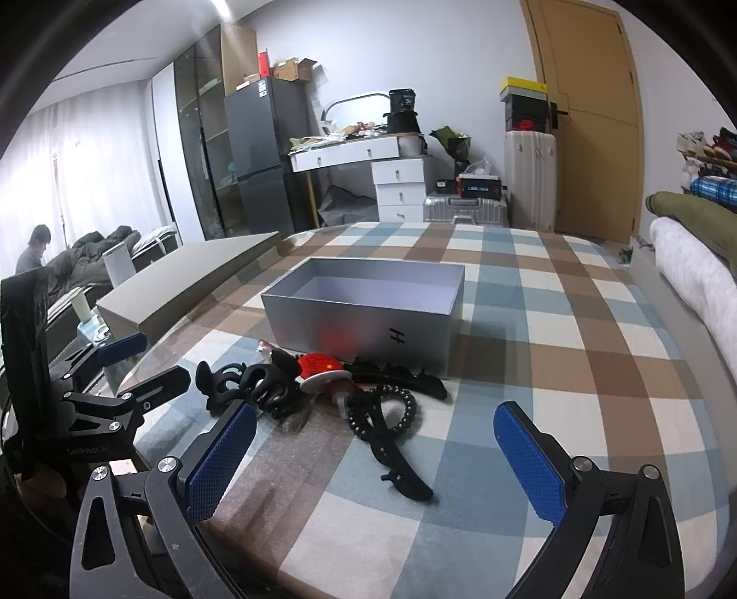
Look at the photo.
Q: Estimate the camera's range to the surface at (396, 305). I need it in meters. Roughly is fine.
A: 0.32 meters.
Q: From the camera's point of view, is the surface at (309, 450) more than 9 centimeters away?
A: Yes.
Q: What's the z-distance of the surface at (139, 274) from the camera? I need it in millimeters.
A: 546 millimeters.
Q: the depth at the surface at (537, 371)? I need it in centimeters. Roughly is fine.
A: 22 centimeters.
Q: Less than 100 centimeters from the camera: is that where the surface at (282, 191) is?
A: No.
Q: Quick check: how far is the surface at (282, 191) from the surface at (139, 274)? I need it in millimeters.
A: 1617 millimeters.
